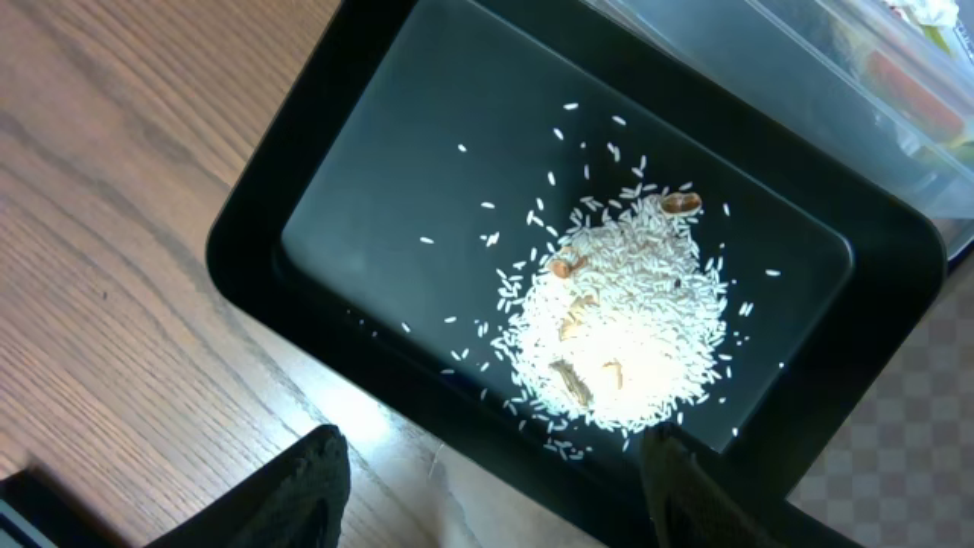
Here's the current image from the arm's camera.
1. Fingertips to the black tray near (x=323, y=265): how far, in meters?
0.18
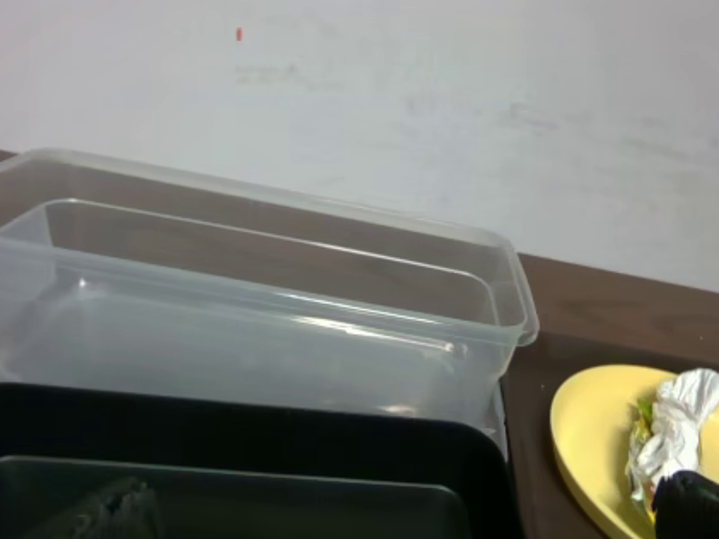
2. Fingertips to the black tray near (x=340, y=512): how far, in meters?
0.21
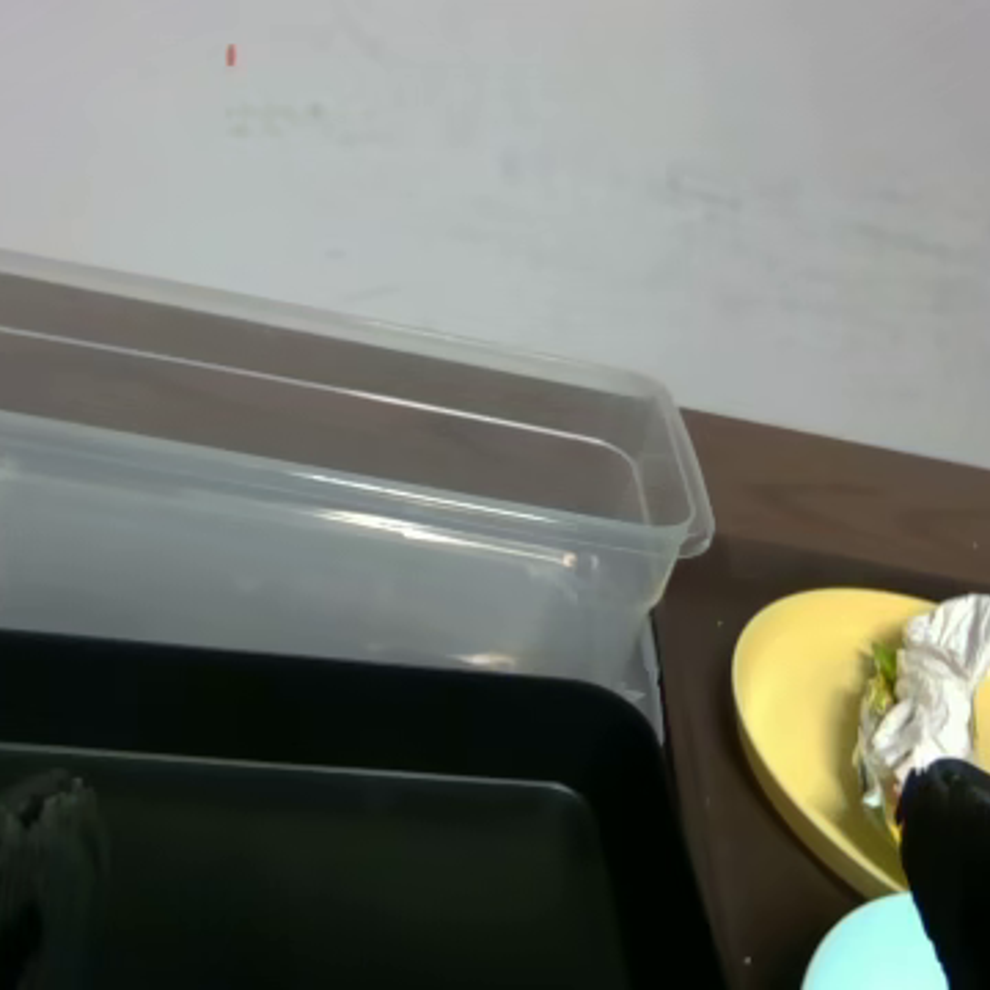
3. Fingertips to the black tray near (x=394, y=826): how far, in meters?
0.21
